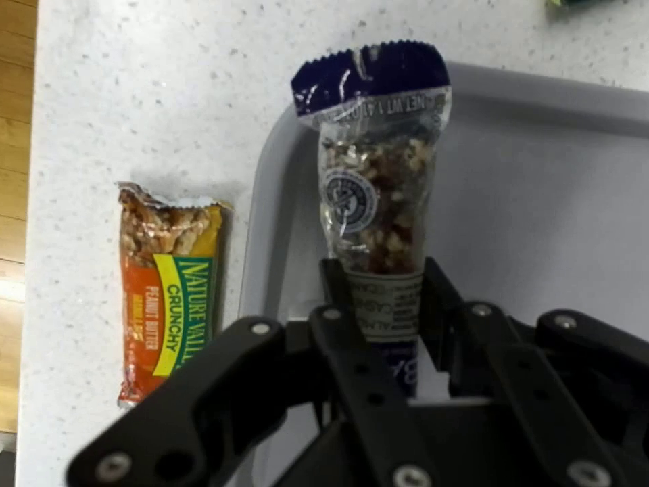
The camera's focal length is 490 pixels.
Comparing the spot at 49,297 and the spot at 300,145, the smaller distance from the camera belongs to the spot at 300,145.
The estimated distance from the spot at 26,435 to the spot at 279,54 is 10 in.
Relative to the camera, the spot at 148,326 sits at a depth of 9 in.
The spot at 26,435 sits deeper in the scene than the spot at 279,54, by 3 in.
Seen from the camera, the spot at 398,70 lies at a depth of 5 in.
From the lens, the spot at 155,293 is about 8 in away.
